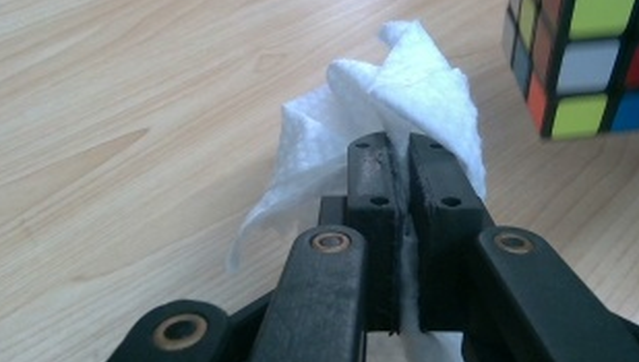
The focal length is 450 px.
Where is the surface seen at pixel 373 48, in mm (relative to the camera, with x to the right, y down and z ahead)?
(32, -78, 258)

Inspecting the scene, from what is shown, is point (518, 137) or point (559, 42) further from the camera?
point (518, 137)

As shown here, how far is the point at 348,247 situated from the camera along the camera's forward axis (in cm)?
7.0

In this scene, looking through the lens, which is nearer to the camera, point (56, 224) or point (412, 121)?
point (412, 121)

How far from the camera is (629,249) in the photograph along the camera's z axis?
19.5cm

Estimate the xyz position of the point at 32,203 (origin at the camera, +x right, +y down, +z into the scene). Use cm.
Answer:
(-12.2, 0.9, 20.0)

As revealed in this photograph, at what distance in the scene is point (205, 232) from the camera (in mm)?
195

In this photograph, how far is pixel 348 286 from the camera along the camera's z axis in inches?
2.46

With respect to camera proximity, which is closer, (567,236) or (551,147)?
(567,236)

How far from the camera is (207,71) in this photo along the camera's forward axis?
245 millimetres

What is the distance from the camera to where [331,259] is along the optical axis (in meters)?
0.068

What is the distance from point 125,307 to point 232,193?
0.200 feet

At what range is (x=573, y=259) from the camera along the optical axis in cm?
19.2

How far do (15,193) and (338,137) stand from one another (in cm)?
15.8

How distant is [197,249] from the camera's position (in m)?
0.191

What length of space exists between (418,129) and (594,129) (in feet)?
0.257

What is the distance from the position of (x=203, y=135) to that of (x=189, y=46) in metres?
0.064
